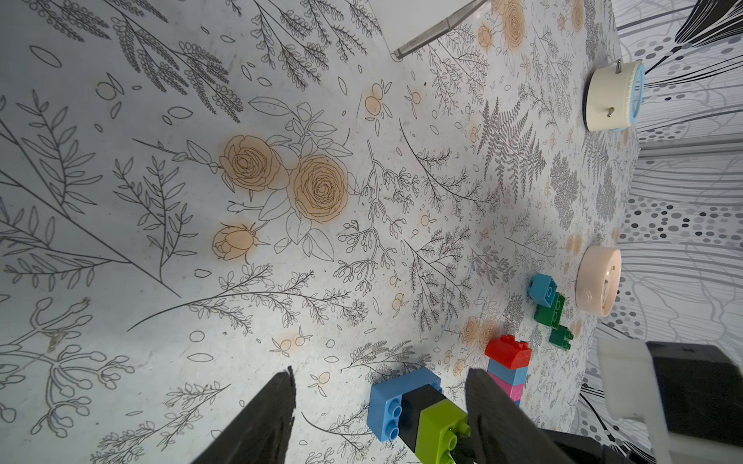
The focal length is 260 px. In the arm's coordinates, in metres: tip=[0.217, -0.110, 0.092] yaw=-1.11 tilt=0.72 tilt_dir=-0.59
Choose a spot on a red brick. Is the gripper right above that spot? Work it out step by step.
Red brick: pixel (508, 352)
Going straight down, the gripper lands at: (293, 306)
Offset right in the picture ≈ 0.235 m
Offset up in the picture ≈ -0.102 m
Picture right, in the arm's axes = (cos(yaw), sin(yaw)) = (cos(-1.11), sin(-1.11)) = (0.445, -0.896)
Picture up, in the arm's axes = (-sin(yaw), cos(yaw)) = (0.896, 0.445)
Move = offset right × picture right + offset up × picture up = 0.235 × (0.445, -0.896) + (-0.102) × (0.896, 0.445) = (0.013, -0.256) m
Target = tip + move = (0.217, -0.110) + (0.013, -0.256) = (0.230, -0.366) m
Length of the move = √(0.013² + (-0.256)²) = 0.256 m
Lined up (within 0.02 m)? 0.256 ≥ 0.02, so no
